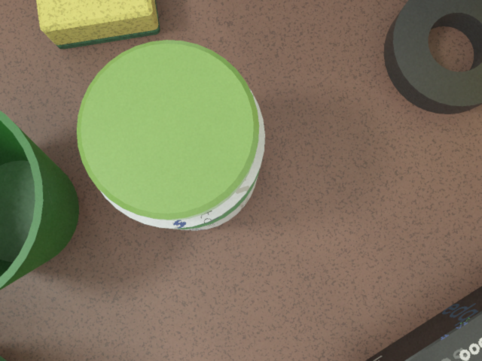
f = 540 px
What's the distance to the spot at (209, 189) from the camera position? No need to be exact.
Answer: 18 centimeters
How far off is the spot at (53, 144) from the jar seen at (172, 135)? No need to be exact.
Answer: 14 centimeters
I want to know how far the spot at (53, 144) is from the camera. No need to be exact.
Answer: 30 centimeters
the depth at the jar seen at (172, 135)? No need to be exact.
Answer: 18 centimeters
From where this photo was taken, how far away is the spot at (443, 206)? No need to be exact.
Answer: 29 centimeters
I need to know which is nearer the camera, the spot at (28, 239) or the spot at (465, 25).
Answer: the spot at (28, 239)
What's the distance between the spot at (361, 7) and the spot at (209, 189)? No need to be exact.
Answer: 18 centimeters
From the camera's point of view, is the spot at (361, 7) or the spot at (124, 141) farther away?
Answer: the spot at (361, 7)
